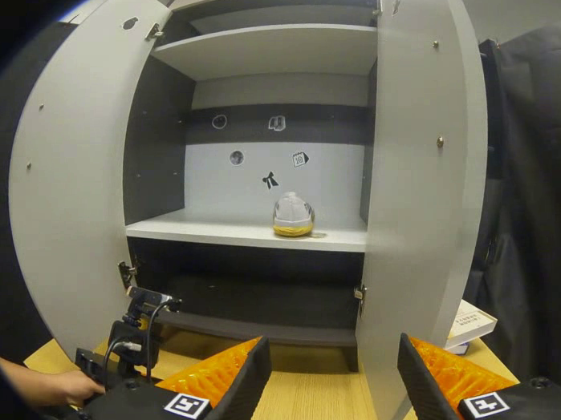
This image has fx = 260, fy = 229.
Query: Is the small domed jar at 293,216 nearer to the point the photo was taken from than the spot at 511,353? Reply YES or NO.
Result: YES.
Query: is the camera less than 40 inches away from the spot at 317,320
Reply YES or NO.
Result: YES.
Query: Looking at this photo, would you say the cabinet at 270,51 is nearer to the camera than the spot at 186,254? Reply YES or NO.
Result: YES.
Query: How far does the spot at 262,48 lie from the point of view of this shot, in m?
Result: 0.468 meters.
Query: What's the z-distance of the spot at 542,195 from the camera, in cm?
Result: I'd estimate 51.1 centimeters.
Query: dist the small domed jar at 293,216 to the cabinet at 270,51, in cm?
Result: The distance is about 43.5 centimeters.
